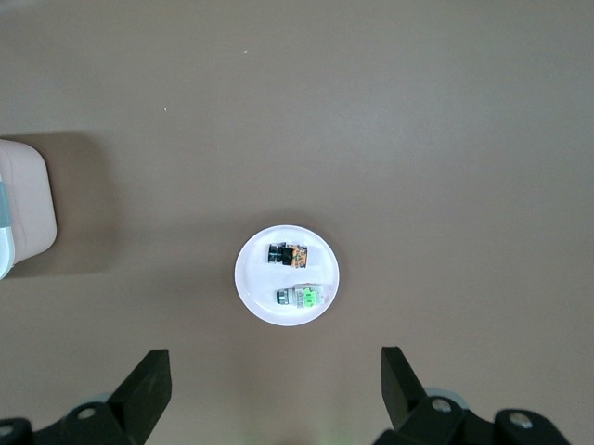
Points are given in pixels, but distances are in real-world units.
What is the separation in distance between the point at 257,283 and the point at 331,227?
0.17m

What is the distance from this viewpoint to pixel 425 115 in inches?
23.56

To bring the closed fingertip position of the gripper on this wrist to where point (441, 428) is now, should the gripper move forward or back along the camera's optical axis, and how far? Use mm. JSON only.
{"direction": "back", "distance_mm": 70}

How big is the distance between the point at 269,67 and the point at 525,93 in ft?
1.40

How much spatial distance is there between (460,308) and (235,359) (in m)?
0.43

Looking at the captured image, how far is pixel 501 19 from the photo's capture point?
1.872 ft

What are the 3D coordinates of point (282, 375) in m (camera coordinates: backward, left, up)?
(-0.683, 0.031, -0.290)

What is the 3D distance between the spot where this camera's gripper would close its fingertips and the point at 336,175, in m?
0.48

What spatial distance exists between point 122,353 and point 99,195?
30.7 cm

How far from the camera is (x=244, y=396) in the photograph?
0.69 m

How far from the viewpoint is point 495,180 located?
611 millimetres

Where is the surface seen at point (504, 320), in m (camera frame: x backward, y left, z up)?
(-0.649, -0.374, -0.176)

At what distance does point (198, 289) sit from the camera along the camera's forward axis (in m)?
0.66

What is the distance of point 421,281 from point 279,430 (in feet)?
1.32

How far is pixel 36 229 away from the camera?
58.5cm

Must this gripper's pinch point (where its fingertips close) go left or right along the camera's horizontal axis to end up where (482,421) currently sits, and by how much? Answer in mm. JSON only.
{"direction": "right", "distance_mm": 65}

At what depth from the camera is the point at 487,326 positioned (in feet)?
2.14

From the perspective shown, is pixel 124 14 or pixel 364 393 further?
pixel 364 393

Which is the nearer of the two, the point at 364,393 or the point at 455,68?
the point at 455,68

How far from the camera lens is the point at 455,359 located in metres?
0.66

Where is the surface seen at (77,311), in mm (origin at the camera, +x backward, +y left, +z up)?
(-679, 423, -168)

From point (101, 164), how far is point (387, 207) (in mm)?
510

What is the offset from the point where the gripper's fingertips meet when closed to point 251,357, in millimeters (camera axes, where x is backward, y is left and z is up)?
(-516, 78, -194)

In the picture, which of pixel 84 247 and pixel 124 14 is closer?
pixel 124 14

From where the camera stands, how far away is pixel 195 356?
0.68 m
